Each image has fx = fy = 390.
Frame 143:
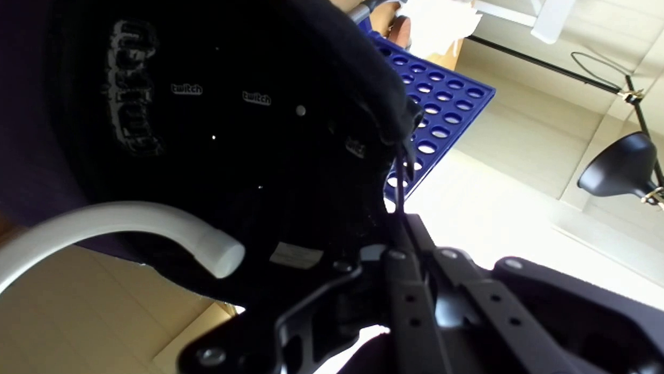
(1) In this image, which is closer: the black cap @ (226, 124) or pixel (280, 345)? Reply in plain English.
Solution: Pixel (280, 345), by the look of it.
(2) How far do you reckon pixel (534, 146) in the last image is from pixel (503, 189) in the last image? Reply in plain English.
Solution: The distance is about 26.8 centimetres.
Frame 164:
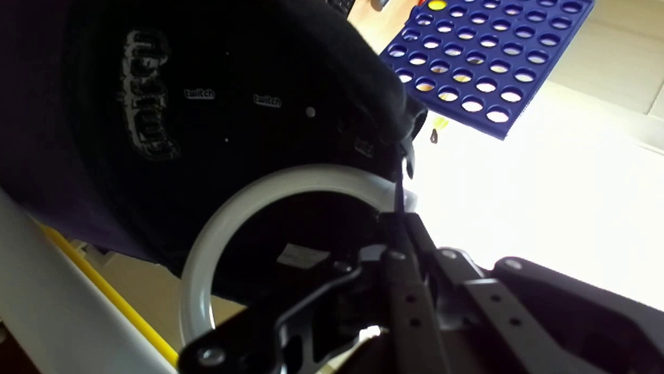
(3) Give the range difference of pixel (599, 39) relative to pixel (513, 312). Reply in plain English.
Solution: Around 132.5 centimetres deeper.
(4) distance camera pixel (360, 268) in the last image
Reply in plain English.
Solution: 12.5 centimetres.
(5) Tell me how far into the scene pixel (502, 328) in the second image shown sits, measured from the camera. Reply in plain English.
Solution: Estimated at 8.6 centimetres.
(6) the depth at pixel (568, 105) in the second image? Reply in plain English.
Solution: Roughly 129.9 centimetres from the viewpoint.
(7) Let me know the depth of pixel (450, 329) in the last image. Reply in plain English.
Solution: The depth is 9.9 centimetres.
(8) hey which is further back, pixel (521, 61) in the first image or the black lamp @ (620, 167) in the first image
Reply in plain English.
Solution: Pixel (521, 61) in the first image is further.
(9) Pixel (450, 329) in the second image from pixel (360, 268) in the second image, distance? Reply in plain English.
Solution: My estimate is 3.5 centimetres.
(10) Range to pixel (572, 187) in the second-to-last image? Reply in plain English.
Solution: It's 138.1 centimetres away.
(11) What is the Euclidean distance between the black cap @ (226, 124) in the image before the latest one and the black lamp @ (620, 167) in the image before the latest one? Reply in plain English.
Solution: About 110.1 centimetres apart.
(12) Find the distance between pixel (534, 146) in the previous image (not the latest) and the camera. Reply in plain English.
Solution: It's roughly 150.7 centimetres from the lens.
